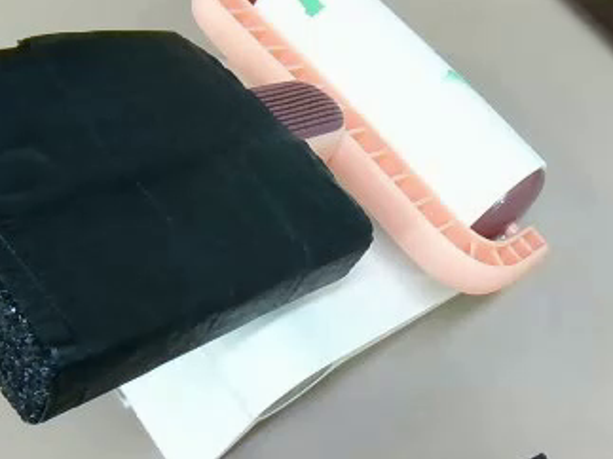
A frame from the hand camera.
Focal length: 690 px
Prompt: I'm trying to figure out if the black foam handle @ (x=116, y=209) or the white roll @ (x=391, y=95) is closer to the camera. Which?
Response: The black foam handle

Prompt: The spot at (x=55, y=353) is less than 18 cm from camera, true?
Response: Yes

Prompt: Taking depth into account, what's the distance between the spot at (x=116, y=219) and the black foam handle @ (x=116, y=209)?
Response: 0.2 cm

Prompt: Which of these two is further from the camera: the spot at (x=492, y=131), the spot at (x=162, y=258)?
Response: The spot at (x=492, y=131)

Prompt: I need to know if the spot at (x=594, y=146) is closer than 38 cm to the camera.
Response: Yes

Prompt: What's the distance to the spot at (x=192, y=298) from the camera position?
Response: 11.6 cm

